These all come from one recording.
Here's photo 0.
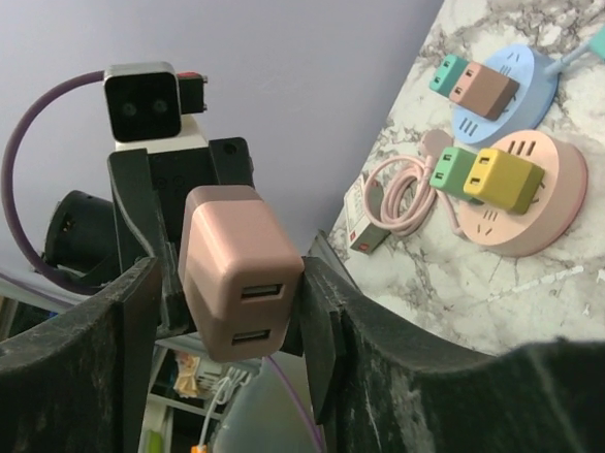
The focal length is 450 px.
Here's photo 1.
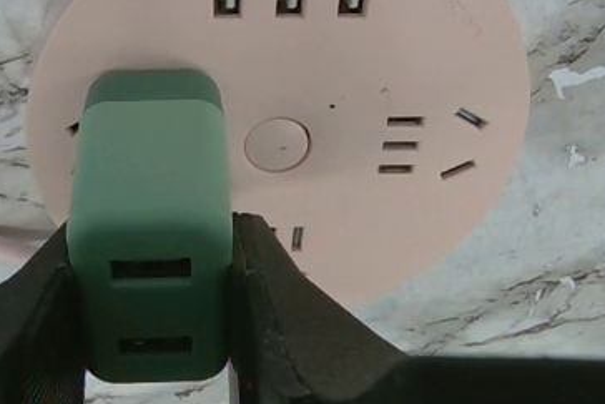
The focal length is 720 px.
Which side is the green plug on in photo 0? Right
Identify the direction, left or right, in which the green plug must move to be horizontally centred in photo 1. Right
